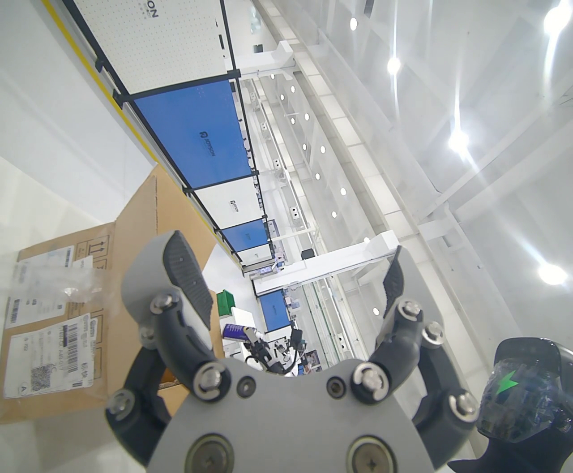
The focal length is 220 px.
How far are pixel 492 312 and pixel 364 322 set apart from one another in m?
3.34

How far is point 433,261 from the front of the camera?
485.3 cm

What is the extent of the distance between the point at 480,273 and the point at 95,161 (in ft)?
19.47

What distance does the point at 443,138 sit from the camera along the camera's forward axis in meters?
4.10

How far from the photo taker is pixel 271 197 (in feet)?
24.12

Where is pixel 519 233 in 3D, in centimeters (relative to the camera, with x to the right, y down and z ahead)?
(391.1, -5.2, 341.2)

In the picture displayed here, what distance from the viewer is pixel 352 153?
586.9 cm

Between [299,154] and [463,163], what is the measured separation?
543.3 centimetres

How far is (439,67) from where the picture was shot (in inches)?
147.86

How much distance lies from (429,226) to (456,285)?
4.511ft

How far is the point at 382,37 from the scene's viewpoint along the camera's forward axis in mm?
4517

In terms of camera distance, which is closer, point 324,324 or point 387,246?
point 387,246

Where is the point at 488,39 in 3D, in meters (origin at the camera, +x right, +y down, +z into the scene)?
(3.109, -3.134, 2.917)

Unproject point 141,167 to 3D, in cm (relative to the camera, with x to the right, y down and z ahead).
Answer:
(-146.6, -67.0, 201.3)

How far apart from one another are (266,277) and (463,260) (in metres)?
4.70

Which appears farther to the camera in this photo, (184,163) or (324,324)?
(324,324)

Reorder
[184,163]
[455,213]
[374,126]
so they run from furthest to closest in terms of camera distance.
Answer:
1. [374,126]
2. [455,213]
3. [184,163]

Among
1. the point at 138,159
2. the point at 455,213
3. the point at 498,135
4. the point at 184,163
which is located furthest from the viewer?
the point at 455,213

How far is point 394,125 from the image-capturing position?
494.9cm

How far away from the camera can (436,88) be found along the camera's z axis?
3947mm

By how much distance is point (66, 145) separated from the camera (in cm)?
117.3

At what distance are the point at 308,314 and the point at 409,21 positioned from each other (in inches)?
312.35

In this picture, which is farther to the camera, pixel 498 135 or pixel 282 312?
pixel 282 312
